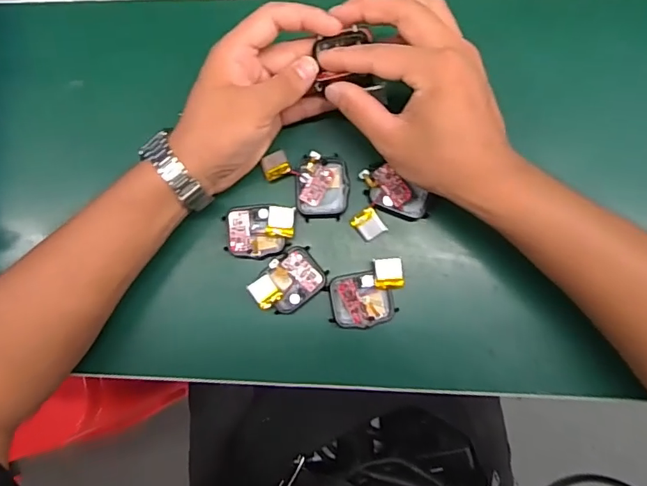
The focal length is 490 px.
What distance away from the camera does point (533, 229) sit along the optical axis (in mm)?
306

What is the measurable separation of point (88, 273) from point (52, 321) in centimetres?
3.7

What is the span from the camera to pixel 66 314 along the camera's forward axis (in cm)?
29.7

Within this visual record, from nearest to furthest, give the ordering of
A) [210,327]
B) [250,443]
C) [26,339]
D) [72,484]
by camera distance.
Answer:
1. [26,339]
2. [210,327]
3. [250,443]
4. [72,484]

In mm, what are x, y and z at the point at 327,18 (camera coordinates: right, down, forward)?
(2, -139, 301)

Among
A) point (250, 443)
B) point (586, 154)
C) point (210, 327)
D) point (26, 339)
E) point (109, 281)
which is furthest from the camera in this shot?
point (250, 443)

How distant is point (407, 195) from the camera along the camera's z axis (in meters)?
0.351

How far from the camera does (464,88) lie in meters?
0.283

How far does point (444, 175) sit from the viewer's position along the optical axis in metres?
0.301

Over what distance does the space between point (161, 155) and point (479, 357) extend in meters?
0.263

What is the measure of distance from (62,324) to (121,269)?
0.050 meters

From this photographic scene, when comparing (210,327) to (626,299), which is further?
(210,327)

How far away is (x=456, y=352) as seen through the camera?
0.362 meters

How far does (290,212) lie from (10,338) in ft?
0.646

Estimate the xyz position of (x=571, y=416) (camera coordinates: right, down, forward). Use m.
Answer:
(0.346, 0.243, 0.711)

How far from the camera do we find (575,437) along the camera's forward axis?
27.78 inches

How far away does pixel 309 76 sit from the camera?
0.318m

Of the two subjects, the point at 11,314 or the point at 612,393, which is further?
the point at 612,393

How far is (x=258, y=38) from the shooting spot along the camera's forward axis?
0.305m

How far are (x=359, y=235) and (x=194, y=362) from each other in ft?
0.523

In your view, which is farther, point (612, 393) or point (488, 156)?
point (612, 393)

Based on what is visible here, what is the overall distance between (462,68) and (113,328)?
0.963 feet

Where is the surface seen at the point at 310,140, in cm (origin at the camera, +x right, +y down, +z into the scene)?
(-1.1, -7.8, 36.8)
